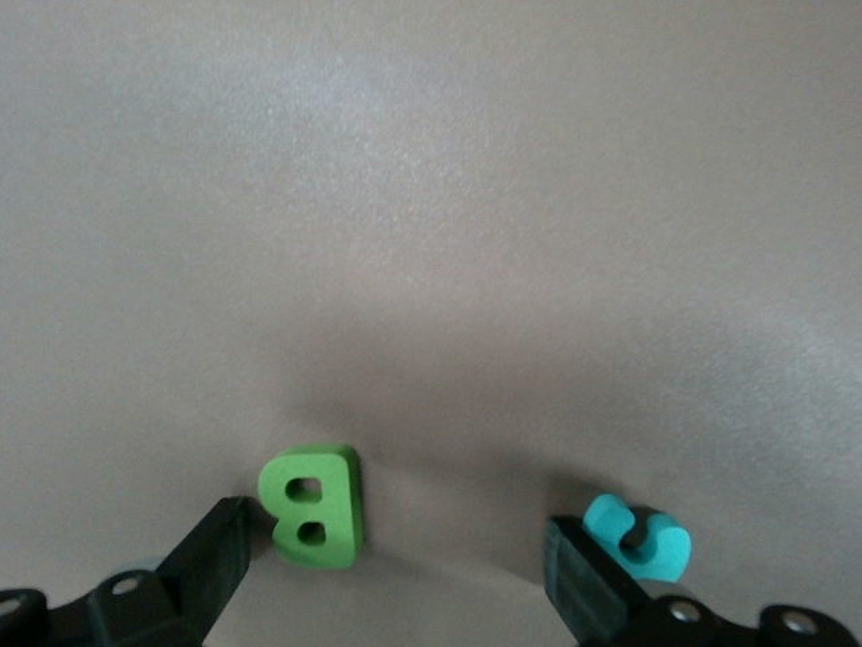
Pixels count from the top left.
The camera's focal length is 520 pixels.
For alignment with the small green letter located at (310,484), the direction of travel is left.
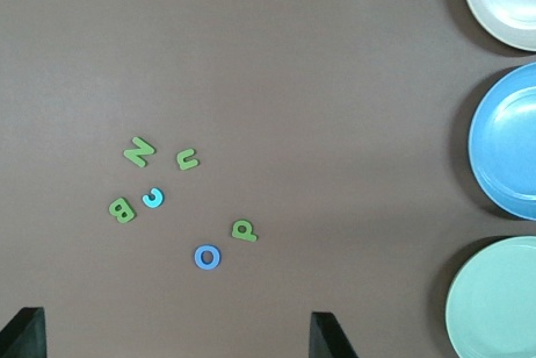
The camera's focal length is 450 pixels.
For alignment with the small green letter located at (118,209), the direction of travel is left.
